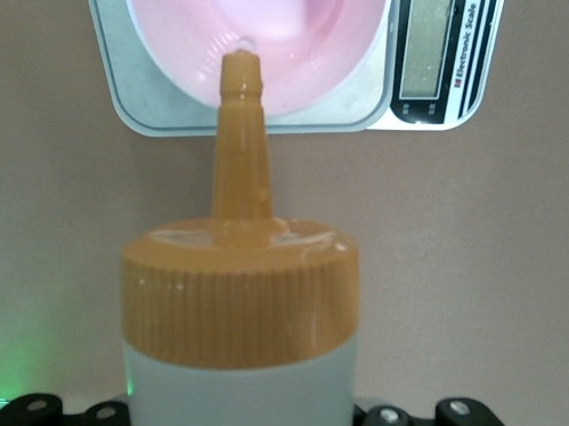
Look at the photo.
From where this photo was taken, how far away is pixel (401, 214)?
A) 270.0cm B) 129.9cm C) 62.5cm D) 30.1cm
D)
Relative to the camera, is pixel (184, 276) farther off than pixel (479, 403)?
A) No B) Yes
A)
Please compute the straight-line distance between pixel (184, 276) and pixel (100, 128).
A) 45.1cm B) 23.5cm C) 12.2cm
B)
